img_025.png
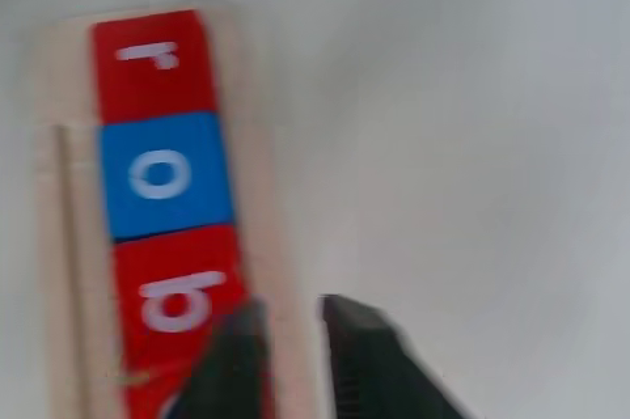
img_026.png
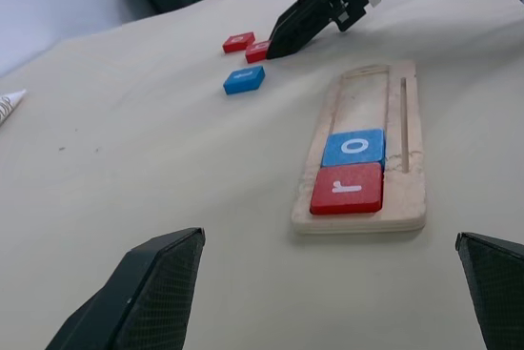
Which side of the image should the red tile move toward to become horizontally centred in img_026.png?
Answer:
left
